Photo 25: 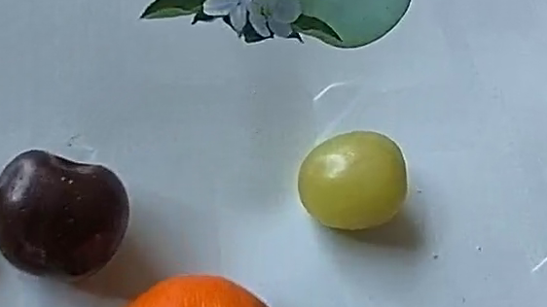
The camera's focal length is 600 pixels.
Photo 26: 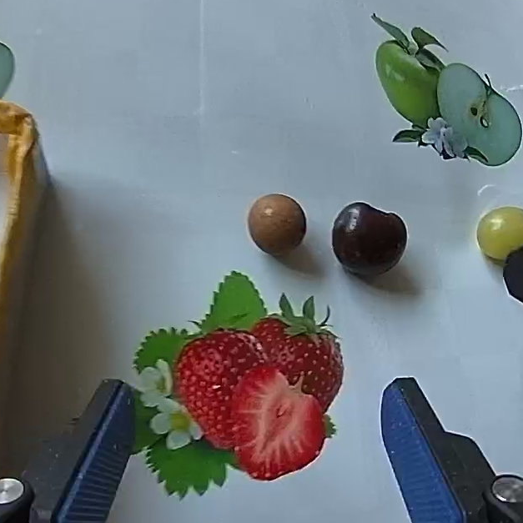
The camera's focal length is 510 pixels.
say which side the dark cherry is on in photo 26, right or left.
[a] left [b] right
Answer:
b
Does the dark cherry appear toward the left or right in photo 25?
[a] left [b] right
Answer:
a
